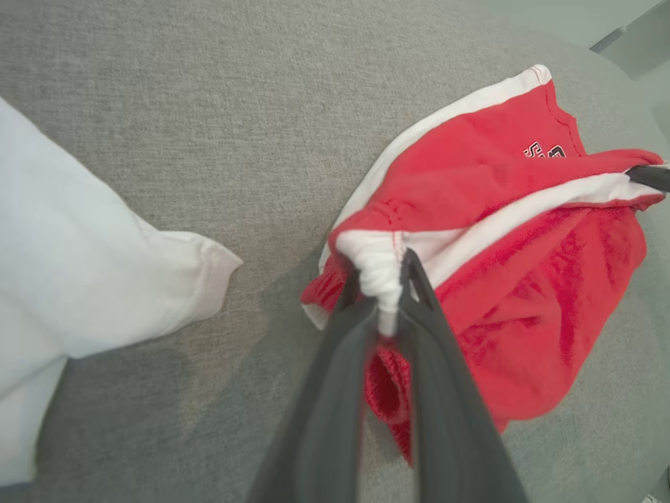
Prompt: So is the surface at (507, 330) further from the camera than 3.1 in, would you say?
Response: yes

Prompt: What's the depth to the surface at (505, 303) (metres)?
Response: 0.173 m

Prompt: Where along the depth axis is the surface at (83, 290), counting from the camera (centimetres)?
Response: 9.6 cm

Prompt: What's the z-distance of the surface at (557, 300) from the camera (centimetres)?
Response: 20.0 cm

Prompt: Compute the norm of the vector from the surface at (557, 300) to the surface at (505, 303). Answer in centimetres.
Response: 5.7 cm

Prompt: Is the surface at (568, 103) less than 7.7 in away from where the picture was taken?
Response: no

